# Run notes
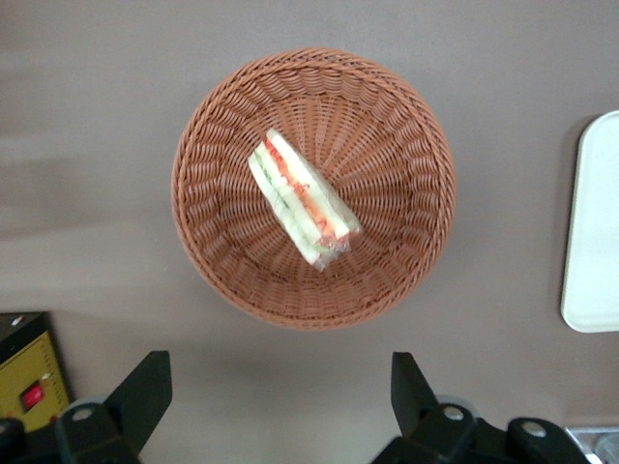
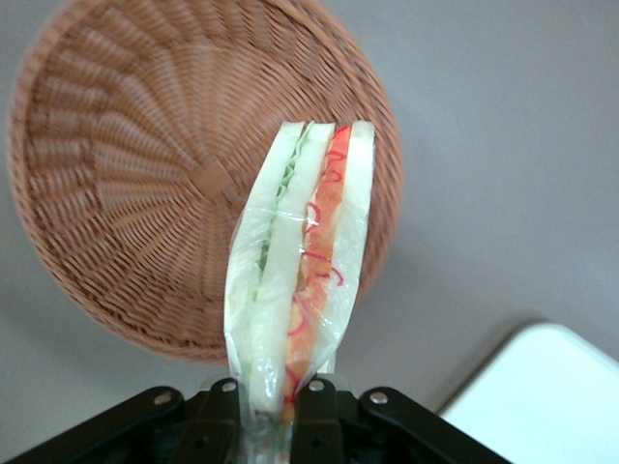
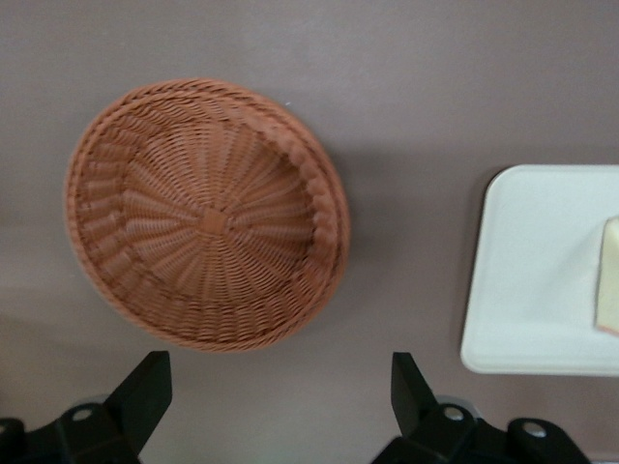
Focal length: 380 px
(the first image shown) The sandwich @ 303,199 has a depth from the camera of 34.1 centimetres.
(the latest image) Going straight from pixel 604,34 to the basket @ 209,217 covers 43.3 centimetres.
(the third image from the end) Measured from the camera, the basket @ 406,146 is 39.9 centimetres away.
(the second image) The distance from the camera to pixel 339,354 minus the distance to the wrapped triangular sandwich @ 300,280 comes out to 21.6 centimetres.
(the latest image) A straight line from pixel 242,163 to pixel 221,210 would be 6.0 centimetres long.
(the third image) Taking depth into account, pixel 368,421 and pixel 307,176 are 36.9 centimetres apart.
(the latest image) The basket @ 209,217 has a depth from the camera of 42.7 centimetres.
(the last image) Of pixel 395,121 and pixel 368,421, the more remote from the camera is pixel 368,421.
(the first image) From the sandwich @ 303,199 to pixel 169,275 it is 23.6 centimetres.
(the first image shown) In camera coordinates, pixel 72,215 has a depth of 45.9 centimetres.
